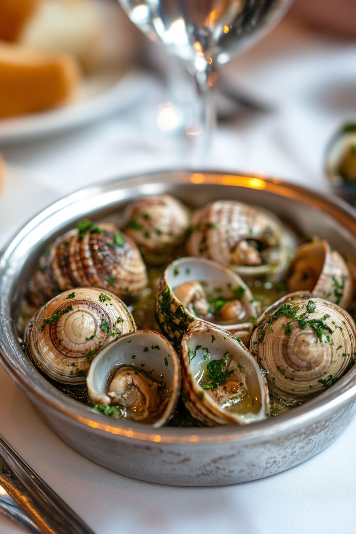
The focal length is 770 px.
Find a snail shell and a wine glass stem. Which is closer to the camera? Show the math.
Snail shell: pixel (89, 263), depth ≈ 29.4 cm
Wine glass stem: pixel (205, 117), depth ≈ 37.4 cm
Comparison: 29.4 < 37.4
Closer: snail shell
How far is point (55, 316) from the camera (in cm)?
26.8
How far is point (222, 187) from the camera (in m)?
0.35
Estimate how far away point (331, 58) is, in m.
0.47
